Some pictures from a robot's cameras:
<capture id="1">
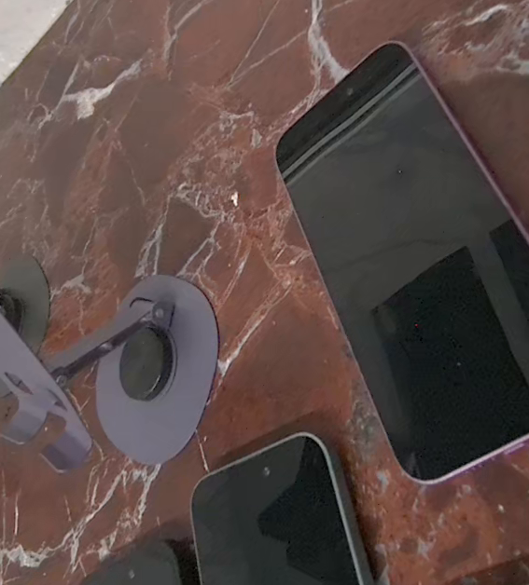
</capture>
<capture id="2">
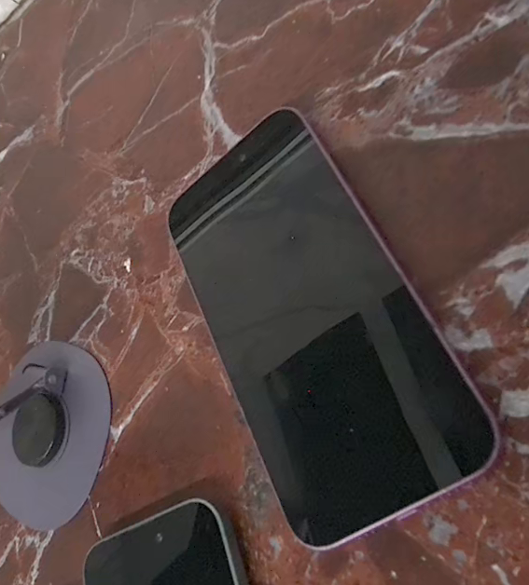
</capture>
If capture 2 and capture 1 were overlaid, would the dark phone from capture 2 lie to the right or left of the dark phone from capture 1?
Left
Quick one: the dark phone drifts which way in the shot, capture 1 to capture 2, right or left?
Left
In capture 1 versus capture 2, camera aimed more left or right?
Left
